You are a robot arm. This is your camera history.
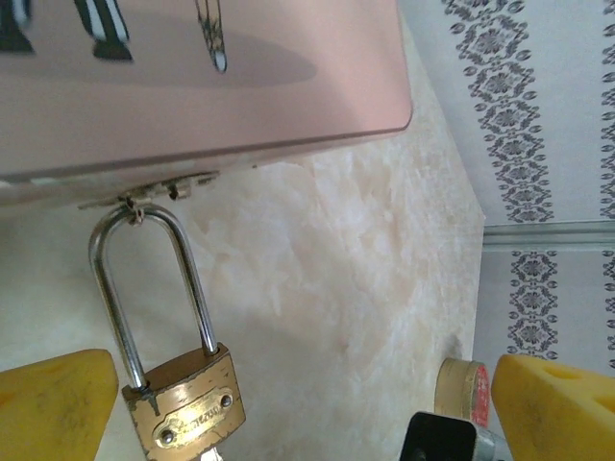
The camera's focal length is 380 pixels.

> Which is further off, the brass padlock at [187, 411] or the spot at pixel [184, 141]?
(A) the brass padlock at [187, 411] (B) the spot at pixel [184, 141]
(A) the brass padlock at [187, 411]
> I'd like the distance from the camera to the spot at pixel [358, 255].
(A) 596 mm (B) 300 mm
(B) 300 mm
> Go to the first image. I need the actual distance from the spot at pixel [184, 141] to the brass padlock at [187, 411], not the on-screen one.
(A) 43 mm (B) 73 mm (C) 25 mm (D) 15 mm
(B) 73 mm
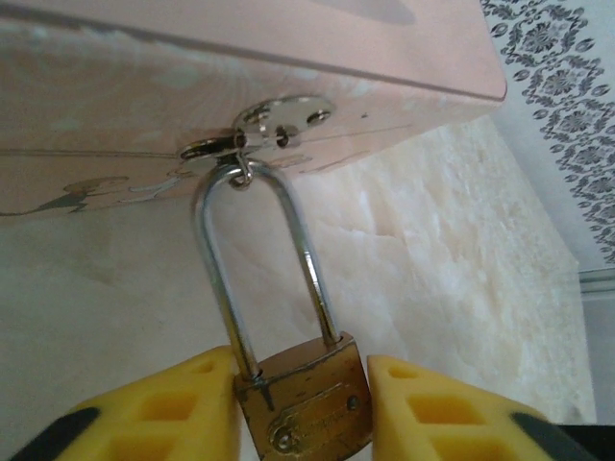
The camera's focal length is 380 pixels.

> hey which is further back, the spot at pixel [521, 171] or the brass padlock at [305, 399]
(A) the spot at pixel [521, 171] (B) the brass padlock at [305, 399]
(A) the spot at pixel [521, 171]
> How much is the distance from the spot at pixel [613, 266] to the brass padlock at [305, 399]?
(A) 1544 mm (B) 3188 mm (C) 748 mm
(C) 748 mm
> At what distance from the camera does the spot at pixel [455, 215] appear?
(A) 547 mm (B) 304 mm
(B) 304 mm
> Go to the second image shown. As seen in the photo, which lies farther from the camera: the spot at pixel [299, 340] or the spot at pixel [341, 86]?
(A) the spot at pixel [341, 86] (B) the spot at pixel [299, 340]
(B) the spot at pixel [299, 340]
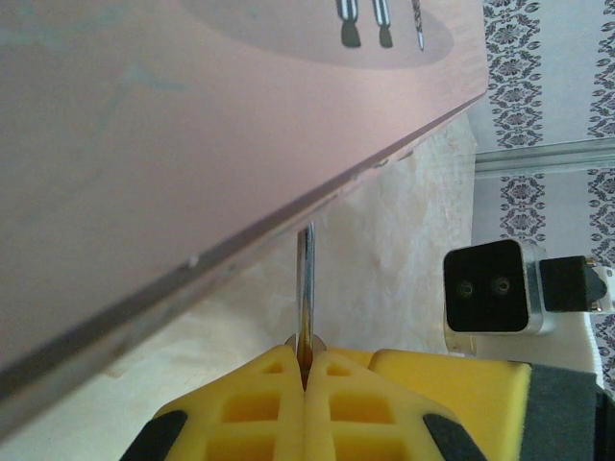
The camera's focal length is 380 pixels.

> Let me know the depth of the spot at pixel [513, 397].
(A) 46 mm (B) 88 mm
(B) 88 mm
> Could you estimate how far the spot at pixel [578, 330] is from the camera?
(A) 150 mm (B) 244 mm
(A) 150 mm
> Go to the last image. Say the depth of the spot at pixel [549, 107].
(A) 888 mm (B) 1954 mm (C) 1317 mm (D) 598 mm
(D) 598 mm
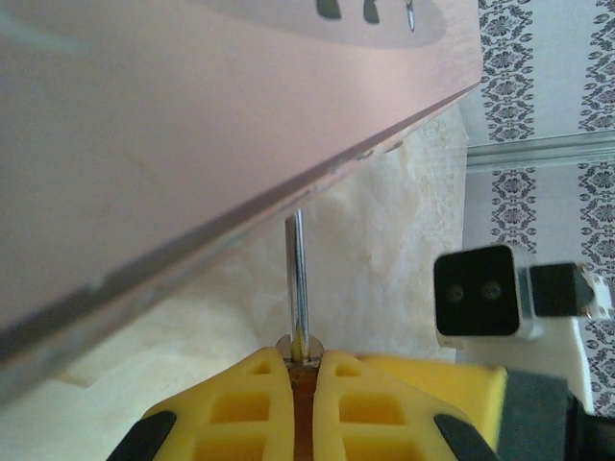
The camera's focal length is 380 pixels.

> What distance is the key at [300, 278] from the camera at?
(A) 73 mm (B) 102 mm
(B) 102 mm
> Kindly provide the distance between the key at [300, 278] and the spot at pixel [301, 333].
14 mm
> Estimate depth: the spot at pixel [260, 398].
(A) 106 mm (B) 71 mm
(B) 71 mm
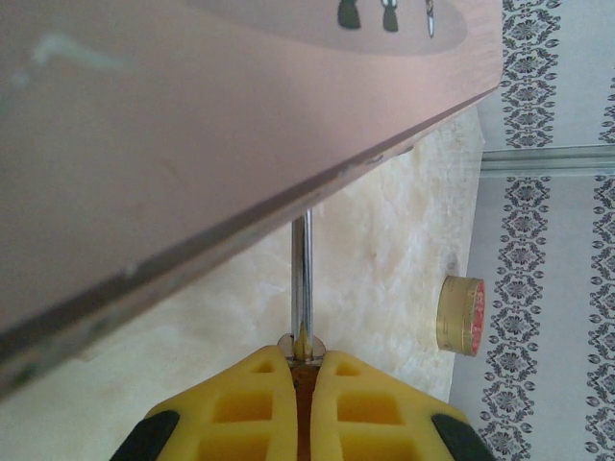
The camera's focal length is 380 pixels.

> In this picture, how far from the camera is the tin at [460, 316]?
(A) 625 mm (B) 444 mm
(B) 444 mm
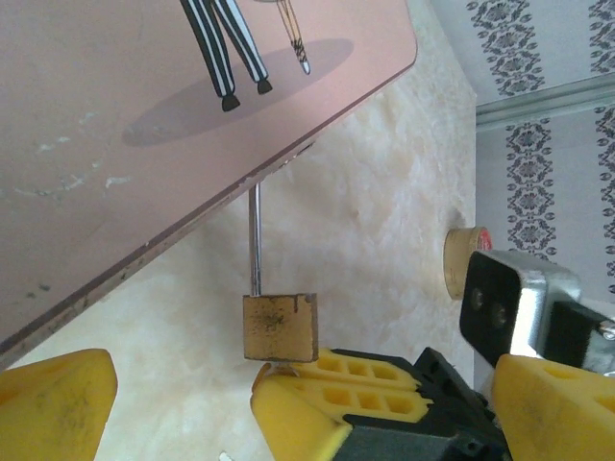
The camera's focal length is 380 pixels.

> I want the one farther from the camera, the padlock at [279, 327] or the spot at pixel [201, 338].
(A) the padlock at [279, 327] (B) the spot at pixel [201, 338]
(B) the spot at pixel [201, 338]
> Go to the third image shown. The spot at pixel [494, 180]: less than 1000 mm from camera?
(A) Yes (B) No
(A) Yes
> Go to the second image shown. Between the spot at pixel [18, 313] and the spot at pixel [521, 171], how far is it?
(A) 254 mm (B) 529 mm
(B) 529 mm
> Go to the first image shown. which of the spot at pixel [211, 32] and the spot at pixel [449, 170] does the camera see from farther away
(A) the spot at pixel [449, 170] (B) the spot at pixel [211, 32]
(A) the spot at pixel [449, 170]
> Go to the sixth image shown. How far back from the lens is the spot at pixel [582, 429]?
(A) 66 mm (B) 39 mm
(A) 66 mm
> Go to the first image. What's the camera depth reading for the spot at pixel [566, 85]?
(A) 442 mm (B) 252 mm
(A) 442 mm
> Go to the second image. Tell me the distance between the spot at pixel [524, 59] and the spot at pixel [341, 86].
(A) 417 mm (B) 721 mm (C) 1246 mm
(A) 417 mm
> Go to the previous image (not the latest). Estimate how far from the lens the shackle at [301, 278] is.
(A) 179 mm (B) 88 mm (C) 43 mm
(B) 88 mm
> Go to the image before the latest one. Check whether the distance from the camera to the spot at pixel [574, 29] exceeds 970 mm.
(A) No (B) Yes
(A) No
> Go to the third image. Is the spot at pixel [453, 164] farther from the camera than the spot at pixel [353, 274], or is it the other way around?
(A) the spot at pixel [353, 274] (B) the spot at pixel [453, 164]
(B) the spot at pixel [453, 164]
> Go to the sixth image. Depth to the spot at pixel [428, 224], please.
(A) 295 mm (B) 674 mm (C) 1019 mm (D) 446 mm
(D) 446 mm
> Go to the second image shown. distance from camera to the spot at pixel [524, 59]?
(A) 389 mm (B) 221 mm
(A) 389 mm
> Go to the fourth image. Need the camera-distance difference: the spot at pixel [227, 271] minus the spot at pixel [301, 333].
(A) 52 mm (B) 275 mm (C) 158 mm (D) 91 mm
(A) 52 mm
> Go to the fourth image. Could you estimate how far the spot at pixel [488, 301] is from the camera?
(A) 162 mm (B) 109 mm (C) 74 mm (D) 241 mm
(A) 162 mm
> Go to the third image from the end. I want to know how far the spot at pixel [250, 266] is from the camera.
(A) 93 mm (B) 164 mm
(B) 164 mm
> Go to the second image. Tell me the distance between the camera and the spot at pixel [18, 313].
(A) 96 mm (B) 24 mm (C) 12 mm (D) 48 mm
(A) 96 mm
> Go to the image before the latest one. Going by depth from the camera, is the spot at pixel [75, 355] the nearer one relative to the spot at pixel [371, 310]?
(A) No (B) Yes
(B) Yes
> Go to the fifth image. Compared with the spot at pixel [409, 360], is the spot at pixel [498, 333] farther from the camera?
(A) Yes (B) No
(A) Yes
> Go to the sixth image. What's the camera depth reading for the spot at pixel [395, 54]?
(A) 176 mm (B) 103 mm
(A) 176 mm
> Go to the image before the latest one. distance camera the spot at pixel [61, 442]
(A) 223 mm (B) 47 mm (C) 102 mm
(C) 102 mm
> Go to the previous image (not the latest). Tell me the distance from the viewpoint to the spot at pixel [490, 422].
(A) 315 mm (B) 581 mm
(B) 581 mm
